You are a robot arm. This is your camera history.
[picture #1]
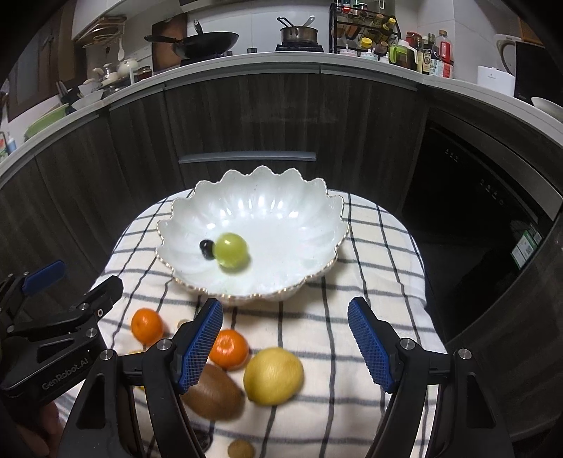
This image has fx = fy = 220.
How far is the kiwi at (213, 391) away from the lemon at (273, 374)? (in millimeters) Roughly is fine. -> 59
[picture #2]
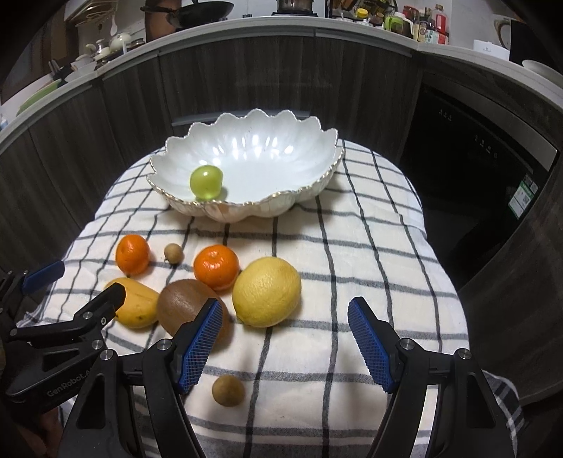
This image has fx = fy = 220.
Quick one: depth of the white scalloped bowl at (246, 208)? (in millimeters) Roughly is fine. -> 214
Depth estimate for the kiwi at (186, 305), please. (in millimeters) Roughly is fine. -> 150
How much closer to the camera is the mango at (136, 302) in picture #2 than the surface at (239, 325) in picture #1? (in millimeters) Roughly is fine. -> 92
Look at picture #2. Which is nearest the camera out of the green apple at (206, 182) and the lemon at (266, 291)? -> lemon
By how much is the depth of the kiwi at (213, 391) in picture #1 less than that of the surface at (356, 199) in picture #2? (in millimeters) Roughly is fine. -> 149
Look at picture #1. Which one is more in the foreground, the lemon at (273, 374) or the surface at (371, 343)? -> surface at (371, 343)
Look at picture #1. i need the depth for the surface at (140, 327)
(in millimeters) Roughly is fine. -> 205
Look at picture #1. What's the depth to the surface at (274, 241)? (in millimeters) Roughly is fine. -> 355
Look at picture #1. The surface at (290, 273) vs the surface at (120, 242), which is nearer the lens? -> surface at (290, 273)
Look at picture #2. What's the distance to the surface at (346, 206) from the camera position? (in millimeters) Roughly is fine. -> 295
